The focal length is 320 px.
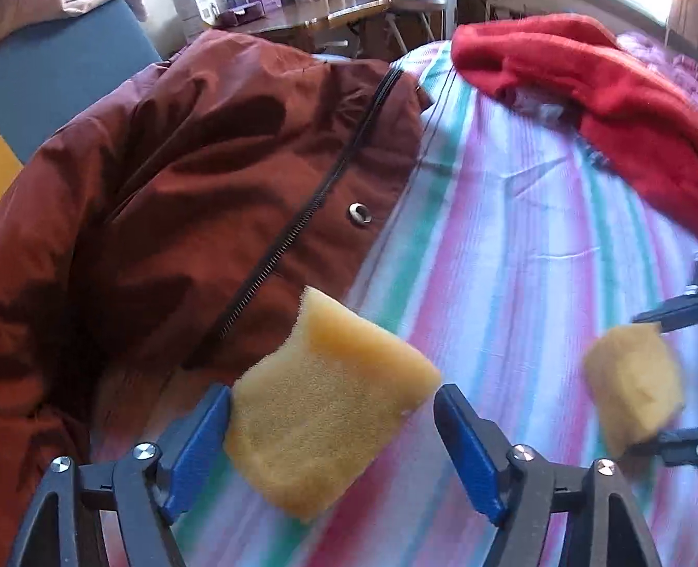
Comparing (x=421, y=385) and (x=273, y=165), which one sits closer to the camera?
(x=421, y=385)

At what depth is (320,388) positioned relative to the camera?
10.2 cm

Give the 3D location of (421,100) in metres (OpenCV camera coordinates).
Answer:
(0.060, -0.150, 0.226)

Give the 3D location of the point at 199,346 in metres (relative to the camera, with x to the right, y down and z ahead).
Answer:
(-0.067, 0.028, 0.129)

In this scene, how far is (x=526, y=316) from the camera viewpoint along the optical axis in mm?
154

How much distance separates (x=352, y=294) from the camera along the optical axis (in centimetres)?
17.0

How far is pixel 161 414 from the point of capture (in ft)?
0.449

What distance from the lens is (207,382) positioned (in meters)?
0.146

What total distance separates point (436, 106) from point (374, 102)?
0.112 metres

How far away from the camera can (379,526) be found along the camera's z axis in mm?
106

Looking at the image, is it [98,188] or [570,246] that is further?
[570,246]

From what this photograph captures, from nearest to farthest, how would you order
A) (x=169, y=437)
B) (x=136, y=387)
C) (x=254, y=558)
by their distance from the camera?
(x=169, y=437) → (x=254, y=558) → (x=136, y=387)

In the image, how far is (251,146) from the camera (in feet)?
0.500

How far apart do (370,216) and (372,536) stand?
0.163 m

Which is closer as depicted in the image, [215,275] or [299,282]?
[215,275]

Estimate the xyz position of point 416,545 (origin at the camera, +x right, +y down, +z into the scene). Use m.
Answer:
(0.031, 0.111, 0.100)

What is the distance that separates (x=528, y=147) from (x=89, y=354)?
14.46 inches

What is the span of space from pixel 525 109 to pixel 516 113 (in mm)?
11

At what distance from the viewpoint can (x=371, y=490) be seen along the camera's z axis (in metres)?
0.116

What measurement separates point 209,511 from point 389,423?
0.328 ft

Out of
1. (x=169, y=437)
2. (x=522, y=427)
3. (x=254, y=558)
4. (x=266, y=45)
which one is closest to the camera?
(x=169, y=437)

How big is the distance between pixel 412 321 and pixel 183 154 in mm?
143

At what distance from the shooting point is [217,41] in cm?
15.5
